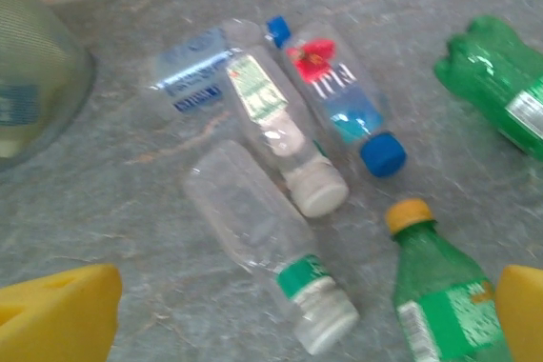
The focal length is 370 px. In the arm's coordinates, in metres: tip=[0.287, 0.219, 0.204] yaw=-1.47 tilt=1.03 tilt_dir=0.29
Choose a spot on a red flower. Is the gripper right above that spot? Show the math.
Red flower: at (310, 58)
Going straight down, the gripper lands at: (395, 338)
Gap right in the picture ≈ -0.042 m
Gap up in the picture ≈ 0.215 m
Picture right, in the arm's axes = (cos(yaw), sin(yaw)) = (cos(-1.47), sin(-1.47)) = (0.101, -0.995)
Picture up, in the arm's axes = (-sin(yaw), cos(yaw)) = (0.995, 0.101)
Move = gap right * picture right + gap up * picture up = -0.042 * (0.101, -0.995) + 0.215 * (0.995, 0.101) = (0.210, 0.064) m
Target = tip + move = (0.287, 0.219) + (0.210, 0.064) = (0.497, 0.283) m
Length of the move = sqrt(0.210^2 + 0.064^2) = 0.220 m
Lined up (within 0.02 m)? 0.220 >= 0.02, so no
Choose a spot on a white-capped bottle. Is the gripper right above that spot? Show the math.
White-capped bottle: at (276, 122)
Going straight down, the gripper lands at: (395, 338)
Gap right in the picture ≈ -0.068 m
Gap up in the picture ≈ 0.150 m
Picture right, in the arm's axes = (cos(yaw), sin(yaw)) = (cos(-1.47), sin(-1.47)) = (0.101, -0.995)
Picture up, in the arm's axes = (-sin(yaw), cos(yaw)) = (0.995, 0.101)
Move = gap right * picture right + gap up * picture up = -0.068 * (0.101, -0.995) + 0.150 * (0.995, 0.101) = (0.142, 0.083) m
Target = tip + move = (0.287, 0.219) + (0.142, 0.083) = (0.429, 0.302) m
Length of the move = sqrt(0.142^2 + 0.083^2) = 0.164 m
Lined up (within 0.02 m)? 0.164 >= 0.02, so no
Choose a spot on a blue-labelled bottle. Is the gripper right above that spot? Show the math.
Blue-labelled bottle: at (331, 77)
Going straight down, the gripper lands at: (395, 338)
Gap right in the picture ≈ -0.024 m
Gap up in the picture ≈ 0.189 m
Picture right, in the arm's axes = (cos(yaw), sin(yaw)) = (cos(-1.47), sin(-1.47)) = (0.101, -0.995)
Picture up, in the arm's axes = (-sin(yaw), cos(yaw)) = (0.995, 0.101)
Move = gap right * picture right + gap up * picture up = -0.024 * (0.101, -0.995) + 0.189 * (0.995, 0.101) = (0.186, 0.043) m
Target = tip + move = (0.287, 0.219) + (0.186, 0.043) = (0.473, 0.262) m
Length of the move = sqrt(0.186^2 + 0.043^2) = 0.191 m
Lined up (within 0.02 m)? 0.191 >= 0.02, so no
